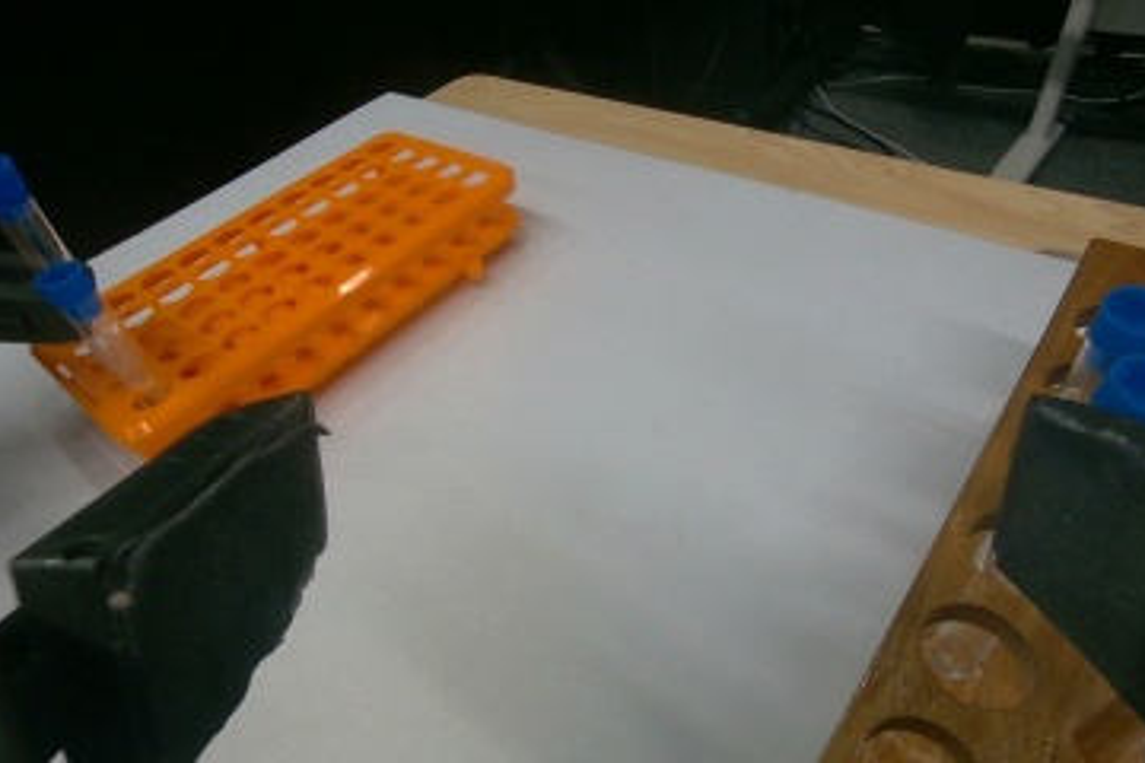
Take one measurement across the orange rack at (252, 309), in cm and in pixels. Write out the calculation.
True size: about 24.1 cm
Edges: (88, 411), (506, 168)
Size in pixels = sqrt((506 - 88)^2 + (411 - 168)^2) = 484 px
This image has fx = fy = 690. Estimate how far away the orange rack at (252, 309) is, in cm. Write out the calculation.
Depth = focal length * true size / size in pixels = 690 * 24.1 / 484 = 34.4 cm
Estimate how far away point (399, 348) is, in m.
0.377
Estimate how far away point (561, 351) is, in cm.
35.8
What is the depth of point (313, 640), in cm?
26.3
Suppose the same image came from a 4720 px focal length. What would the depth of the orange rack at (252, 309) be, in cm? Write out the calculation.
Depth = focal length * true size / size in pixels = 4720 * 24.1 / 484 = 235.0 cm
